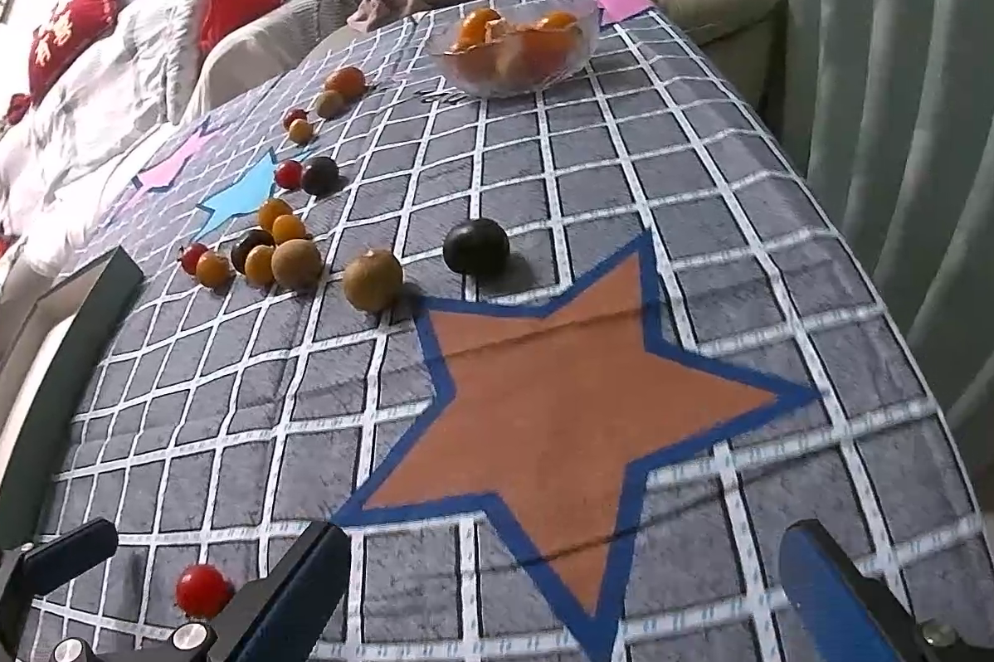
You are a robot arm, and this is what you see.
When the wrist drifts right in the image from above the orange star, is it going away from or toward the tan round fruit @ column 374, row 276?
Away from
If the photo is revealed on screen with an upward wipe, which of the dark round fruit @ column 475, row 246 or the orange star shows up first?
The orange star
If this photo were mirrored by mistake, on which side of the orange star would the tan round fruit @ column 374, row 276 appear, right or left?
Right
